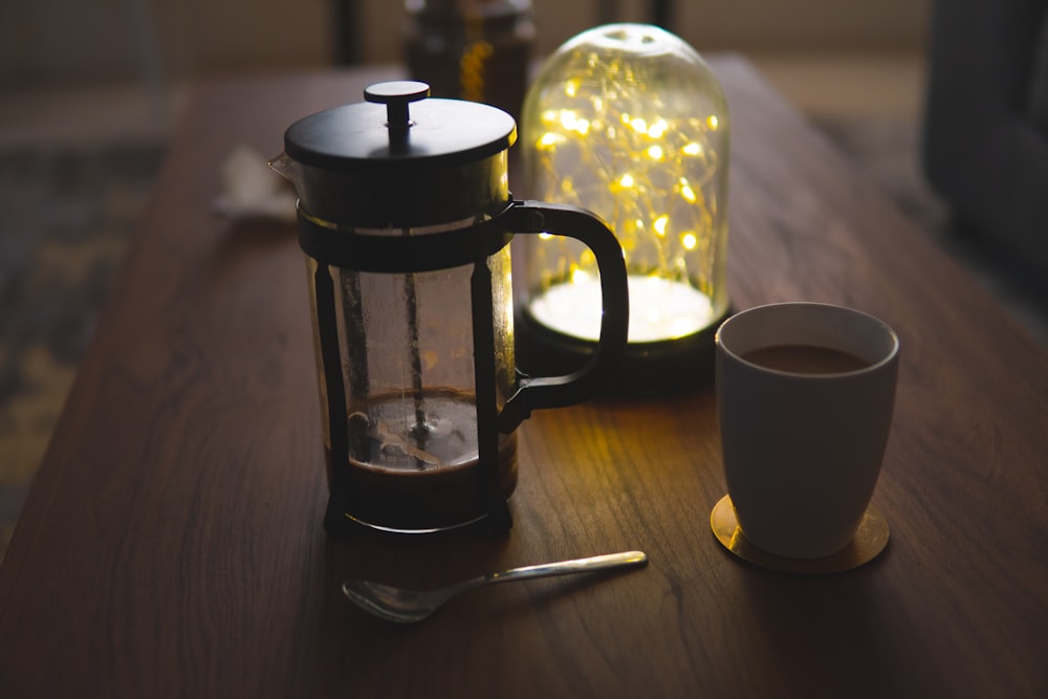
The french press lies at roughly 78 cm from the camera.
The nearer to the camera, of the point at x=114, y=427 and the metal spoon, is the metal spoon.
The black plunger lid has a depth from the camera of 74 cm.
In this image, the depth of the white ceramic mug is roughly 74 cm.
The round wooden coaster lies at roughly 78 cm from the camera.
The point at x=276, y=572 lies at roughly 79 cm from the camera.
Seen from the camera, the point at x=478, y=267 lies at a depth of 76 cm.
